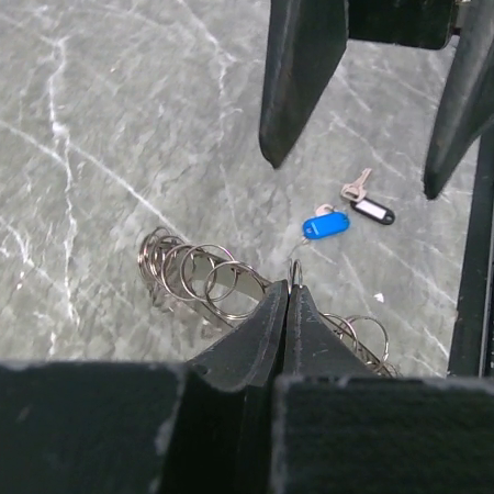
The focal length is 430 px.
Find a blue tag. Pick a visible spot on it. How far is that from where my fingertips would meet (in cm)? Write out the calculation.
Where the fingertips would meet: at (292, 294), depth ~ 14.9 cm
Blue tag: at (334, 223), depth ~ 42.1 cm
Forward = object depth - fingertip depth = 42.1 - 14.9 = 27.2 cm
Right of the fingertips ~ 3.0 cm
Down from the fingertips ~ -3.7 cm
Distance = sqrt(forward**2 + right**2 + down**2) = sqrt(27.2**2 + 3.0**2 + (-3.7)**2) = 27.6 cm
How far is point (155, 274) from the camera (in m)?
0.371
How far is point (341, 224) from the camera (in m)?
0.422
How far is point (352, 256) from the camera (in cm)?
41.2
